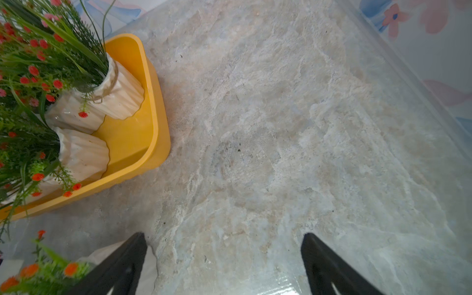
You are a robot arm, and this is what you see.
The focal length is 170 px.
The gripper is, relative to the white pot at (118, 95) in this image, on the right.
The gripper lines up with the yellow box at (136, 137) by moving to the left.
